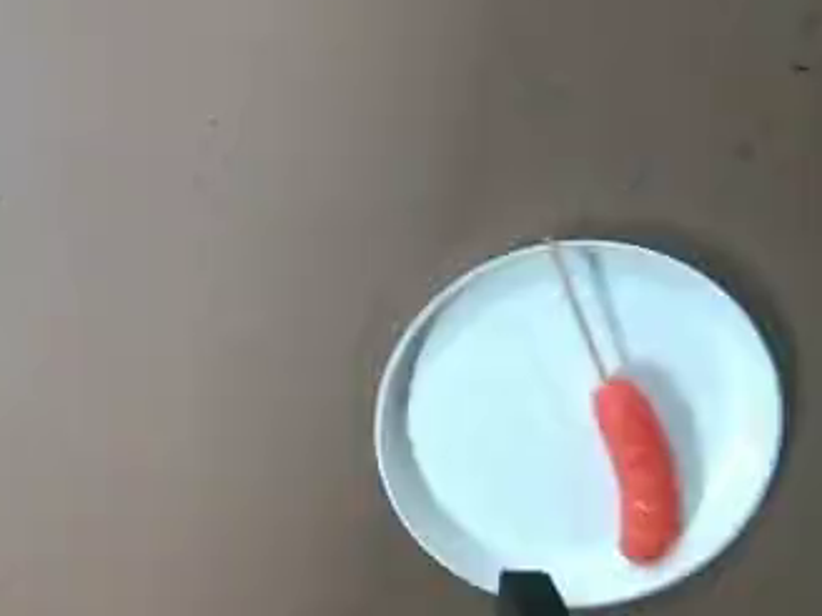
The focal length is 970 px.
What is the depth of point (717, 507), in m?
0.455
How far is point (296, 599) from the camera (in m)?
0.500
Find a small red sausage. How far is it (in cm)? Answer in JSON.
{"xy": [632, 434], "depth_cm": 43.4}
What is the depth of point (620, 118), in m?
0.429
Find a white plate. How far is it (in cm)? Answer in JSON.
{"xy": [494, 459], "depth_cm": 46.8}
